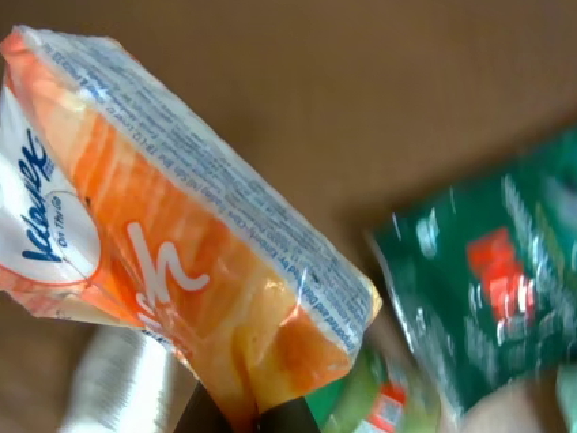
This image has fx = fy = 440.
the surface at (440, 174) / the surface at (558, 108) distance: 10.7 centimetres
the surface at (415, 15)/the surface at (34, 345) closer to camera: The surface at (34, 345)
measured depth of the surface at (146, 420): 25.1 centimetres
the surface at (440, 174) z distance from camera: 33.1 centimetres
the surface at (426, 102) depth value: 33.5 centimetres
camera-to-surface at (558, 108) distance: 34.8 centimetres
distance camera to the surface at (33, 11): 30.2 centimetres
